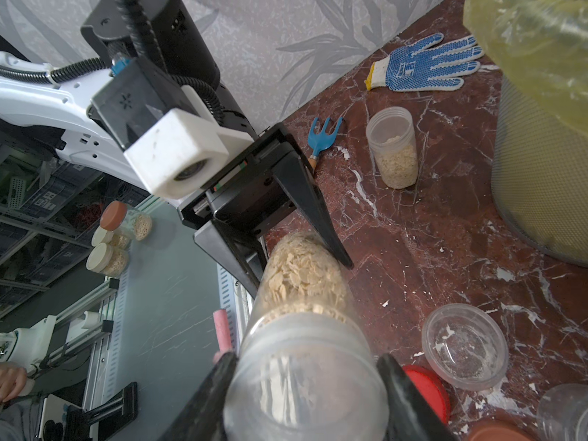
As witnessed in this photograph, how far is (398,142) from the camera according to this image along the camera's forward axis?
0.34 metres

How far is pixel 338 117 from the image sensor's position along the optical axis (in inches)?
22.96

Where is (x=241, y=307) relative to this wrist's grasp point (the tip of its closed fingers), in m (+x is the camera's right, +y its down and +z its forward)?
(-0.109, 0.113, 0.414)

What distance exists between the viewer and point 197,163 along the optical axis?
4.40 inches

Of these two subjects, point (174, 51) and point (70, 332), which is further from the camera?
point (70, 332)

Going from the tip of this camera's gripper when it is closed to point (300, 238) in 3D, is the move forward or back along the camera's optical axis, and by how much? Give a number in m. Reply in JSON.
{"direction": "forward", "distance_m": 0.066}

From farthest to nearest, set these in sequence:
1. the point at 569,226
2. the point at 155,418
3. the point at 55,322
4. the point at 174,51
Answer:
the point at 55,322 → the point at 155,418 → the point at 569,226 → the point at 174,51

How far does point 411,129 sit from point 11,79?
453mm

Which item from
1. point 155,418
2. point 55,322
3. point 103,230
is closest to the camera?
point 155,418

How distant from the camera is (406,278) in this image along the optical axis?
14.76 inches

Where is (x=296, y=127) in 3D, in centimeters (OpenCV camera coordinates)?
(0.9, -22.5, 64.6)

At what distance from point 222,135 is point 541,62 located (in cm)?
18.4

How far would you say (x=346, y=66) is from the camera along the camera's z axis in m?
0.70

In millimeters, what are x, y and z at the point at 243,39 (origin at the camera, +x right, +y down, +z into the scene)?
(-120, -406, 605)

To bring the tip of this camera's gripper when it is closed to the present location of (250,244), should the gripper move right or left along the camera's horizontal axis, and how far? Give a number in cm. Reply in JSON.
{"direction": "left", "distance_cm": 4.0}

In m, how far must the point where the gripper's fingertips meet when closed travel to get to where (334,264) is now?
0.06

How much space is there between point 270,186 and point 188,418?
0.457 feet

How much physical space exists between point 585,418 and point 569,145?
7.60 inches

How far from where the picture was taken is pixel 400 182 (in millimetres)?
413

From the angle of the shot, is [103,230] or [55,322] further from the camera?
[55,322]

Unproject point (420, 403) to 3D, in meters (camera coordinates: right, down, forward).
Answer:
(0.035, 0.047, 0.066)

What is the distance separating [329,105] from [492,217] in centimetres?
42.7

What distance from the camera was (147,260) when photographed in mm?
744

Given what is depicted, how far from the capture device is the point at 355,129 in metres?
0.54

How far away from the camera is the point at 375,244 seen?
1.378ft

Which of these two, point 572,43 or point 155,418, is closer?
point 572,43

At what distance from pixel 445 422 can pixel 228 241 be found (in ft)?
1.03
